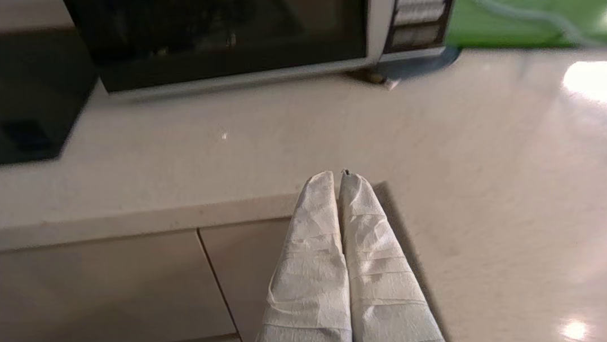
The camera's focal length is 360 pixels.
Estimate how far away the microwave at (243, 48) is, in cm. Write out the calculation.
Physical size ≈ 48.5 cm
Edges: (87, 48), (441, 48)
Size in the image = 441 − 87 = 354 px
Depth = focal length × physical size ÷ size in the image = 360 × 48.5 ÷ 354 = 49.3 cm
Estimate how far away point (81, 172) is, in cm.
42.8
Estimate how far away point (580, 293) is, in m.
0.305
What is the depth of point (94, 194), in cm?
40.5
